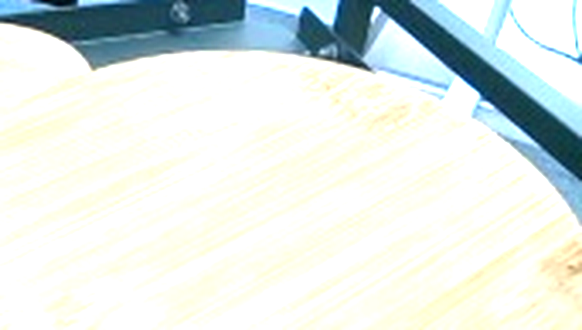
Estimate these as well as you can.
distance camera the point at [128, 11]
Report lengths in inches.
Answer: That's 14.1 inches.
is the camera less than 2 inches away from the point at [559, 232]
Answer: Nope
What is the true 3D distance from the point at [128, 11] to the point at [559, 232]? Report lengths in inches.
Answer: I get 12.0 inches.
